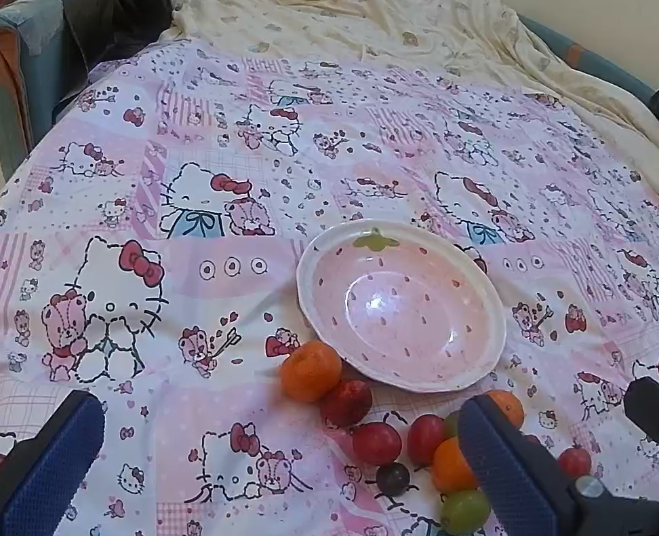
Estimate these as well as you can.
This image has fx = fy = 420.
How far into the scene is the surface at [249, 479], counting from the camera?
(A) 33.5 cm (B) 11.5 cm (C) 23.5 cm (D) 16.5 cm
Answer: (C)
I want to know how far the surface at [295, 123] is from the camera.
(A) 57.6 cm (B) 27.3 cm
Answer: (A)
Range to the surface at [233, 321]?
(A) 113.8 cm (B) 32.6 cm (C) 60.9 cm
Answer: (B)
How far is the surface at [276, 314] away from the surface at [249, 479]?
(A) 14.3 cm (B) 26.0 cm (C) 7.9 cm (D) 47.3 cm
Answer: (A)
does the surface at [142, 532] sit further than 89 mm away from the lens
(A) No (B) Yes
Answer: (B)
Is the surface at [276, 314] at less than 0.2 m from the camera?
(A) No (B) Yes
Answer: (A)
